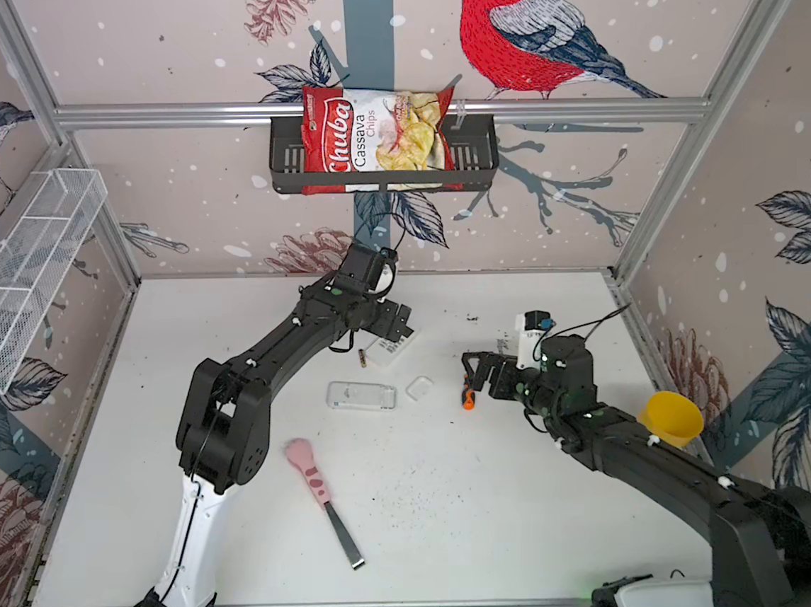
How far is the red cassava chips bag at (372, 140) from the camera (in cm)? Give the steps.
Endpoints: (299, 140), (444, 140)
Actual span ~ 25.0 cm
Apparent span = 444 - 299 = 145 px
Focal length ~ 510 px
Distance from the camera = focal length * actual span / apparent span = 510 * 25.0 / 145 = 87.9 cm
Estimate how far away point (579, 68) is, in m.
0.92
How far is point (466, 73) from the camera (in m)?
0.93
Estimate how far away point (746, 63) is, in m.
0.87
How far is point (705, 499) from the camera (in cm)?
48.3
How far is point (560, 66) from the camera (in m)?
0.92
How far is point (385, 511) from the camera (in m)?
0.87
